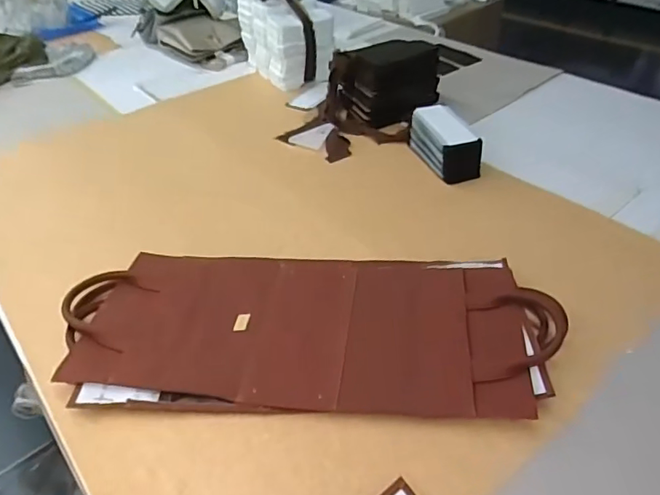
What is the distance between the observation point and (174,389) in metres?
0.602

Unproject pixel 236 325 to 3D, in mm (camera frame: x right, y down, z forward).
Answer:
(-117, 98, 675)

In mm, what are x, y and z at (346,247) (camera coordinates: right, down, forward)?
(25, 0, 794)

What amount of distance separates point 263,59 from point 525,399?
1048 mm

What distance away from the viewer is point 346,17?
1602 mm

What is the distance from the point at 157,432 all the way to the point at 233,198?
440 mm

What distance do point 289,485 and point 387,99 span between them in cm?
79.3

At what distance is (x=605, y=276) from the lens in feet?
2.252

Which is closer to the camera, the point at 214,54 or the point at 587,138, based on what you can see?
the point at 587,138

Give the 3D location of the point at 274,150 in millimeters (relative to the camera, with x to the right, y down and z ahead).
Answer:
(-108, -191, 1044)

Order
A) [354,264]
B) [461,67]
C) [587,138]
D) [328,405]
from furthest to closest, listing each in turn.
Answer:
[461,67] → [587,138] → [354,264] → [328,405]

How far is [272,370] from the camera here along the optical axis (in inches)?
24.46

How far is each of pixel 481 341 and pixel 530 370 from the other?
0.209 ft

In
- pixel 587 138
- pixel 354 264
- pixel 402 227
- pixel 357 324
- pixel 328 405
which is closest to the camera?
pixel 328 405

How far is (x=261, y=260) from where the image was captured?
0.772m

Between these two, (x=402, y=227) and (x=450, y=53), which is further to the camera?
(x=450, y=53)

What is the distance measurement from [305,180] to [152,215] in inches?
10.38

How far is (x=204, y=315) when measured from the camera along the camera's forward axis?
2.242 ft

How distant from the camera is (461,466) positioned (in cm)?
52.2

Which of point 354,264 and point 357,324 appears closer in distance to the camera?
point 357,324

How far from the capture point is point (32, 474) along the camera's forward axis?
2.830 ft

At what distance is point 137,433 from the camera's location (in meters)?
0.571

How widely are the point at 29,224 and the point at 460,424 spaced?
735mm
